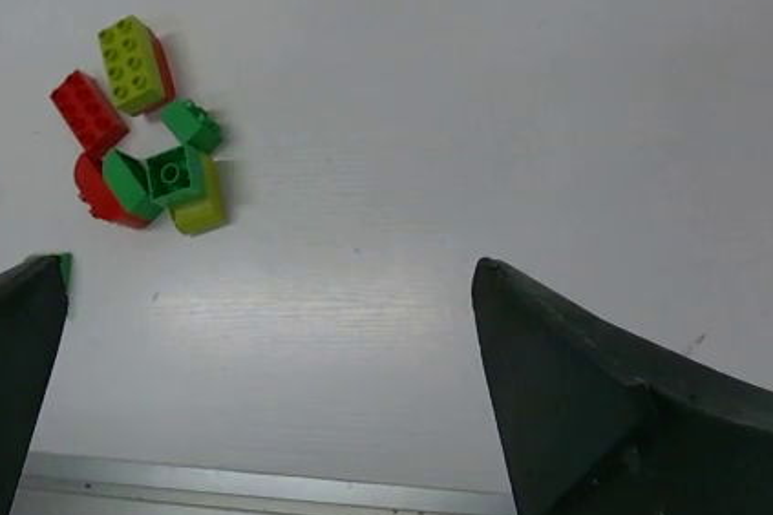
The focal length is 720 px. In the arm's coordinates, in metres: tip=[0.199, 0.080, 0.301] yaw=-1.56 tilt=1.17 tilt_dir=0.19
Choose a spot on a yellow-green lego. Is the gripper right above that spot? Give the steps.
Yellow-green lego: at (201, 216)
Spot straight below the gripper: (487, 343)
Offset right in the picture: about -0.174 m
Offset up in the picture: about 0.082 m
Picture right, in the arm's axes = (cos(yaw), sin(yaw)) = (cos(-1.56), sin(-1.56)) = (0.011, -1.000)
Picture up, in the arm's axes = (-sin(yaw), cos(yaw)) = (1.000, 0.011)
Move = offset right * picture right + offset up * picture up = -0.174 * (0.011, -1.000) + 0.082 * (1.000, 0.011) = (0.080, 0.175) m
Target = tip + move = (0.199, 0.080) + (0.080, 0.175) = (0.279, 0.255) m
Distance to move = sqrt(0.080^2 + 0.175^2) = 0.192 m
Lined up (within 0.02 m)? 0.192 >= 0.02, so no
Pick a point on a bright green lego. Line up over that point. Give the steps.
Bright green lego: at (125, 44)
Spot straight below the gripper: (487, 343)
Offset right in the picture: about -0.230 m
Offset up in the picture: about 0.205 m
Picture right, in the arm's axes = (cos(yaw), sin(yaw)) = (cos(-1.56), sin(-1.56)) = (0.011, -1.000)
Picture up, in the arm's axes = (-sin(yaw), cos(yaw)) = (1.000, 0.011)
Move = offset right * picture right + offset up * picture up = -0.230 * (0.011, -1.000) + 0.205 * (1.000, 0.011) = (0.202, 0.232) m
Target = tip + move = (0.199, 0.080) + (0.202, 0.232) = (0.401, 0.312) m
Distance to move = sqrt(0.202^2 + 0.232^2) = 0.308 m
Already lined up (within 0.02 m)? 0.308 >= 0.02, so no
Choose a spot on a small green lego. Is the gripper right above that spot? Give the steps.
Small green lego: at (125, 172)
Spot straight below the gripper: (487, 343)
Offset right in the picture: about -0.228 m
Offset up in the picture: about 0.113 m
Picture right, in the arm's axes = (cos(yaw), sin(yaw)) = (cos(-1.56), sin(-1.56)) = (0.011, -1.000)
Picture up, in the arm's axes = (-sin(yaw), cos(yaw)) = (1.000, 0.011)
Move = offset right * picture right + offset up * picture up = -0.228 * (0.011, -1.000) + 0.113 * (1.000, 0.011) = (0.110, 0.229) m
Target = tip + move = (0.199, 0.080) + (0.110, 0.229) = (0.309, 0.309) m
Distance to move = sqrt(0.110^2 + 0.229^2) = 0.254 m
Lined up (within 0.02 m)? 0.254 >= 0.02, so no
